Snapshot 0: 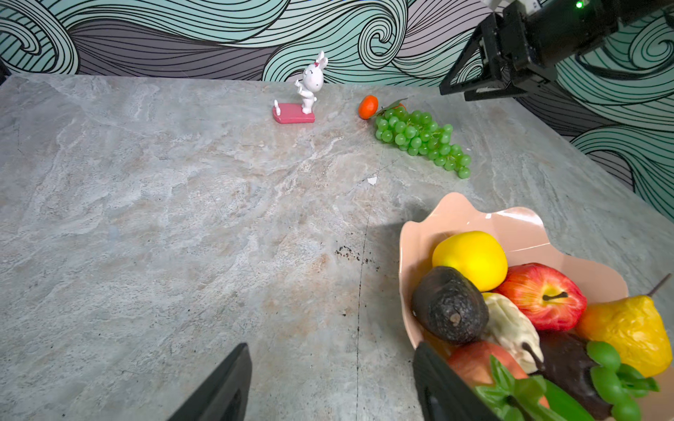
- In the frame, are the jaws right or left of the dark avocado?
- left
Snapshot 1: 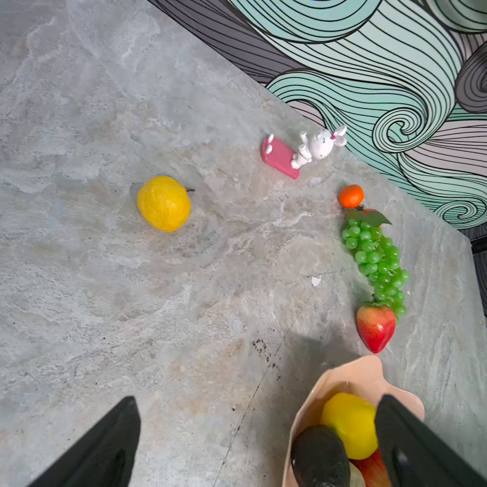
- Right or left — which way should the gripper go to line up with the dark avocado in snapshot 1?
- right
